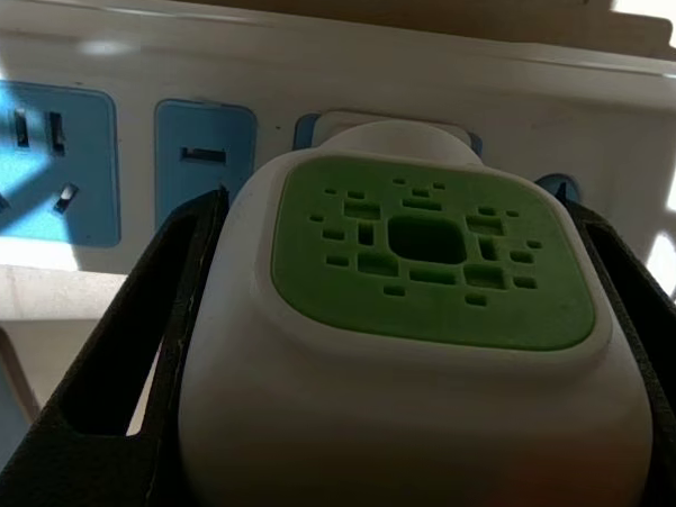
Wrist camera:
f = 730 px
camera range to pixel (398, 381): 7.3 cm
pixel (345, 438) distance from the power strip at (276, 72): 7.7 cm
pixel (345, 438) range from camera: 7.1 cm
depth reading for the power strip at (276, 72): 12.9 cm
farthest of pixel (258, 196) and pixel (472, 499): pixel (258, 196)
pixel (468, 394) observed depth: 7.3 cm
